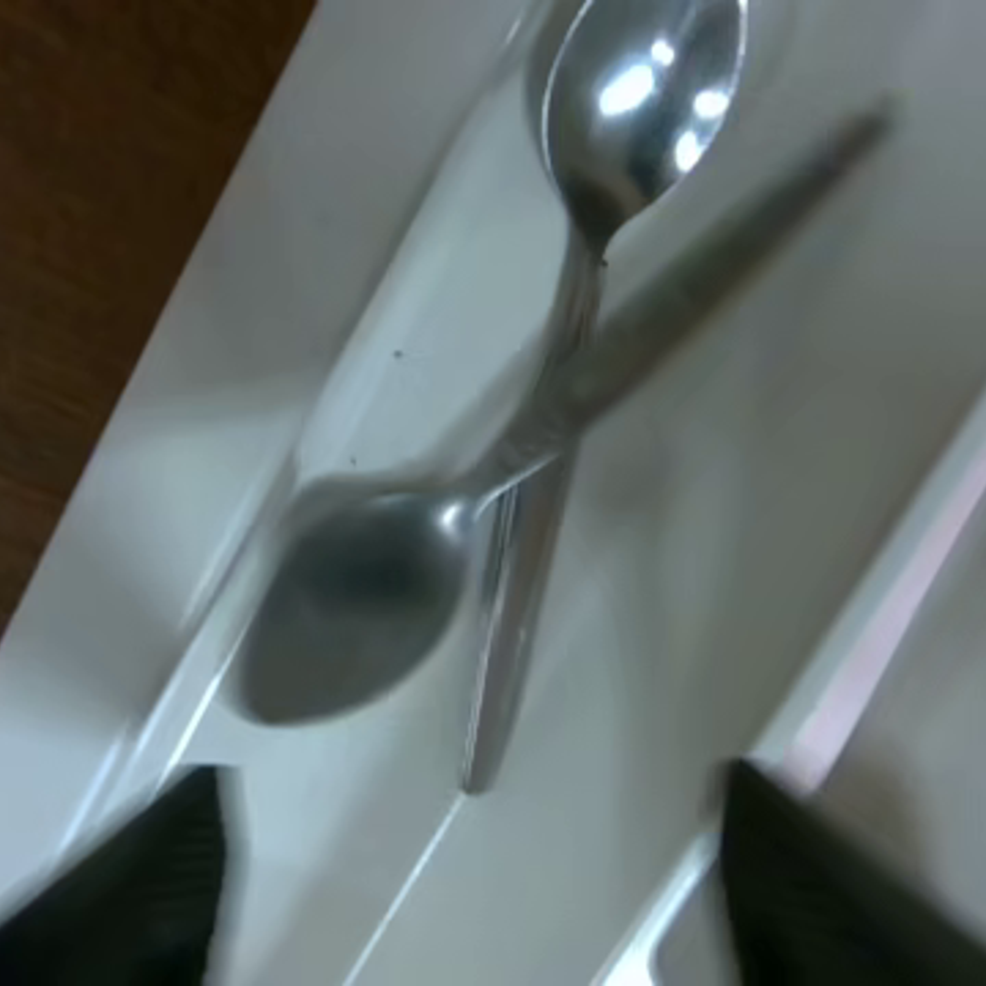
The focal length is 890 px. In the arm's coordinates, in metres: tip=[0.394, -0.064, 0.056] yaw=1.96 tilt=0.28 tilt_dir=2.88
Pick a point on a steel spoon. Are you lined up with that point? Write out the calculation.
Steel spoon: pixel (362, 590)
Going straight down, the gripper lands at: (412, 599)
Error right in the image: about -0.009 m
Error up in the image: about 0.002 m
Image right, in the arm's axes = (cos(yaw), sin(yaw)) = (cos(1.96), sin(1.96)) = (-0.379, 0.925)
Image up, in the arm's axes = (-sin(yaw), cos(yaw)) = (-0.925, -0.379)
Move = error right * image right + error up * image up = -0.009 * (-0.379, 0.925) + 0.002 * (-0.925, -0.379) = (0.002, -0.009) m
Goal = tip + move = (0.394, -0.064) + (0.002, -0.009) = (0.396, -0.073) m
Length of the move = sqrt(0.002^2 + (-0.009)^2) = 0.009 m
Lined up (within 0.02 m)? 0.009 < 0.02, so yes
